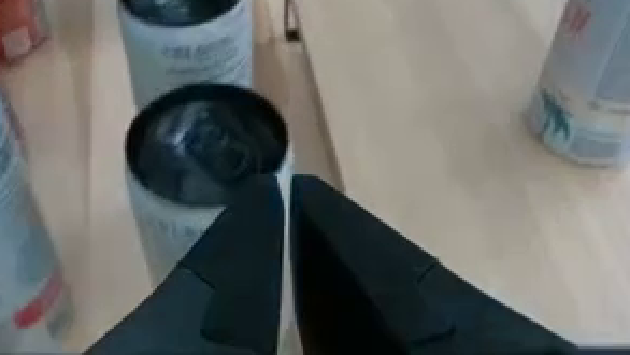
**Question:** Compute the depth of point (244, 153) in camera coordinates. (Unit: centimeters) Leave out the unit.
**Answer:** 22.4

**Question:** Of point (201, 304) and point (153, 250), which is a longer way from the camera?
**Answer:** point (153, 250)

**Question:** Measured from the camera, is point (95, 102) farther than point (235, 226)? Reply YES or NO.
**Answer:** YES

